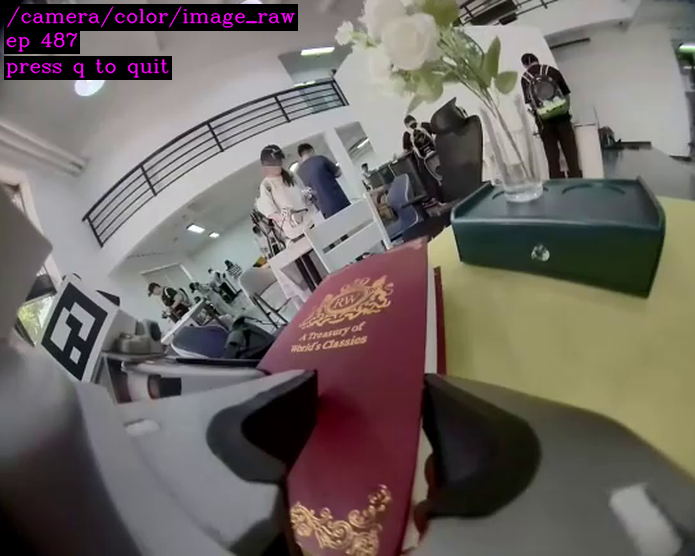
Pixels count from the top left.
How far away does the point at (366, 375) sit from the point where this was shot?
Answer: about 0.10 metres
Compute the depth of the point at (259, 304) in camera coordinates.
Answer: about 1.63 metres
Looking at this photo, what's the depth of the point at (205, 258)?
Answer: about 5.63 metres
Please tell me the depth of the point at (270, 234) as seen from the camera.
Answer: about 2.73 metres
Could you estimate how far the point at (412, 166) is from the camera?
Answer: about 2.90 metres
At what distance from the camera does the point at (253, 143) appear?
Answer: about 3.14 metres
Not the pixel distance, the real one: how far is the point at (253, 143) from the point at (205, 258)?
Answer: about 4.22 metres
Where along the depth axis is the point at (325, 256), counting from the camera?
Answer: about 0.86 metres
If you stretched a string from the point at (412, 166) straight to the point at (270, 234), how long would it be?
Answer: about 2.54 metres
